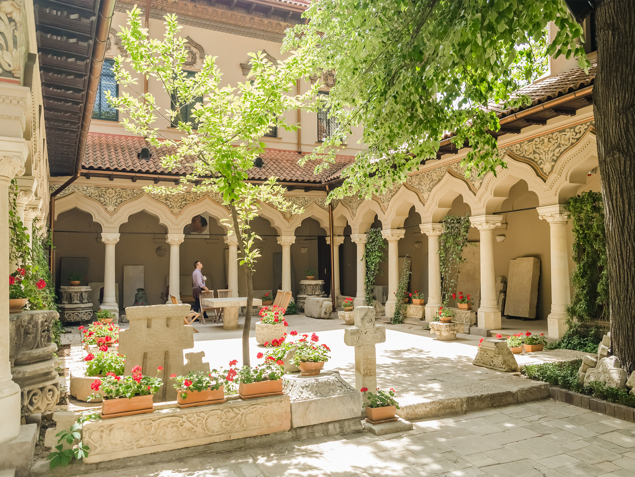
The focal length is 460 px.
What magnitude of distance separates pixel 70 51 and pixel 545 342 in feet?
27.8

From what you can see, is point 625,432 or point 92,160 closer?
point 625,432

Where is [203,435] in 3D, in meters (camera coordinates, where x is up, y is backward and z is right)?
(-1.68, -3.95, -0.98)

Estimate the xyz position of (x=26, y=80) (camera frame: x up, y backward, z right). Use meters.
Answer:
(1.33, -3.83, -2.44)

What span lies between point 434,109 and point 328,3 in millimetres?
3554

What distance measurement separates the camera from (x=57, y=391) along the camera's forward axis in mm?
4621

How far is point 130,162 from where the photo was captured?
12188 millimetres

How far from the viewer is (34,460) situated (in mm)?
3588

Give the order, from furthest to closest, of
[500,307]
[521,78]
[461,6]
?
[500,307] > [521,78] > [461,6]

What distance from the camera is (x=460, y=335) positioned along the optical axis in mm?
10345

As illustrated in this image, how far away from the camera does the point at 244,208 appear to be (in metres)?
6.07

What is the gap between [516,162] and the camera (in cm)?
924

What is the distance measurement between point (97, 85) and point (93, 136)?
8673mm

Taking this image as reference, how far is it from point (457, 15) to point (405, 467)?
402cm

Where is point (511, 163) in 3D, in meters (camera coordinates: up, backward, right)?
(1.50, -9.35, 3.86)

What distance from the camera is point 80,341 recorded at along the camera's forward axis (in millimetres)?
9138

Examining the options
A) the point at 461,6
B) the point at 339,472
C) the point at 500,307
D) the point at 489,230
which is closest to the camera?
the point at 339,472

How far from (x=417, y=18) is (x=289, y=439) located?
4718 mm

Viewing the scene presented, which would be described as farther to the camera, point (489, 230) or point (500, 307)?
point (500, 307)

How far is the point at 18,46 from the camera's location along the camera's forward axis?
3.68m

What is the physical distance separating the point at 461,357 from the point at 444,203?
4.58m

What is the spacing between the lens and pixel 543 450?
13.4 feet

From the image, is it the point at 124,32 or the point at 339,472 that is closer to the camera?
the point at 339,472
